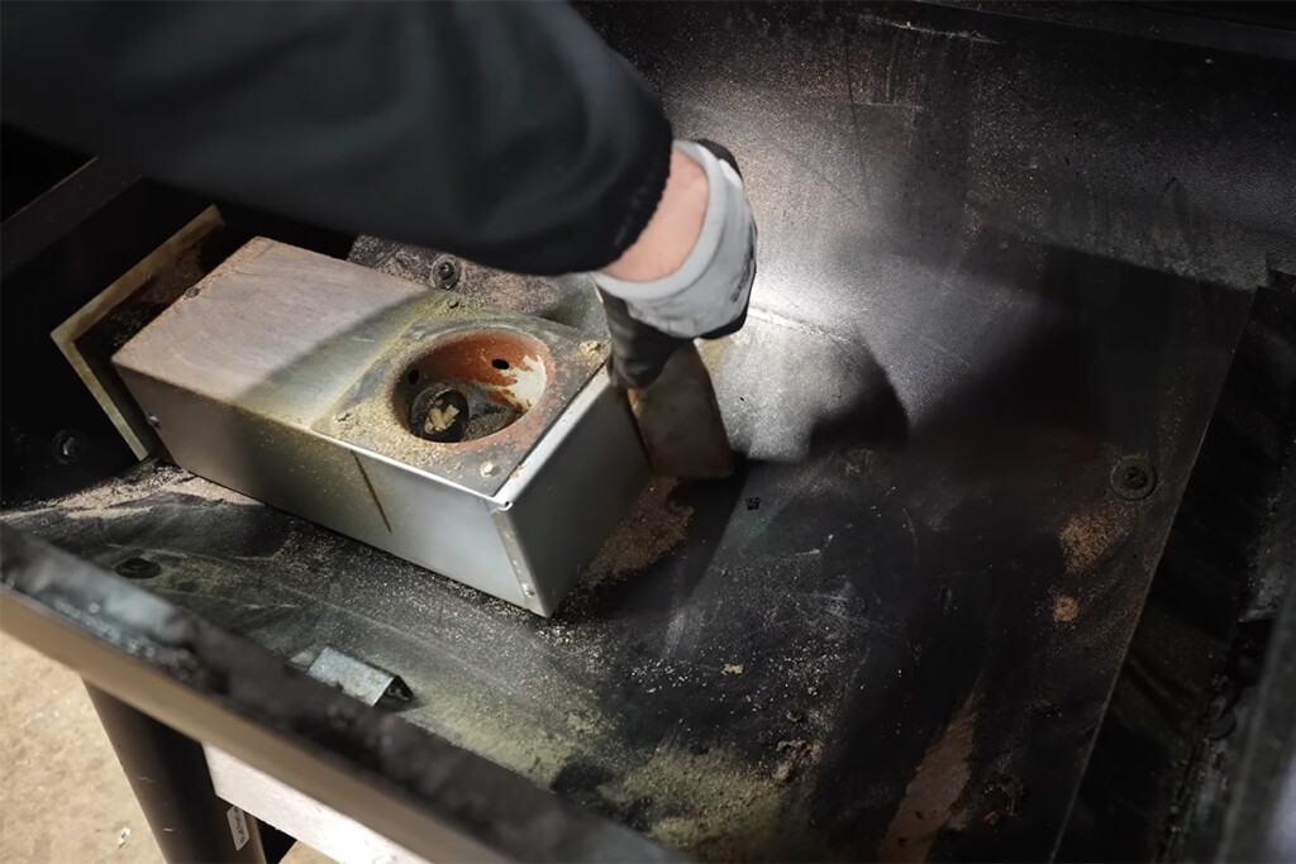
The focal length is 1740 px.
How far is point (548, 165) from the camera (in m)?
0.734
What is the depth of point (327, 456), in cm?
101.7
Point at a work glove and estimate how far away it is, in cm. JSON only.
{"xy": [690, 285], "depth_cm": 82.1}
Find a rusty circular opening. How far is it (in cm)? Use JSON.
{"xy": [472, 385], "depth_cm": 108.2}
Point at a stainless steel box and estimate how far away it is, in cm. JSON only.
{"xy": [362, 401], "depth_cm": 101.6}
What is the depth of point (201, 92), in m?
0.725
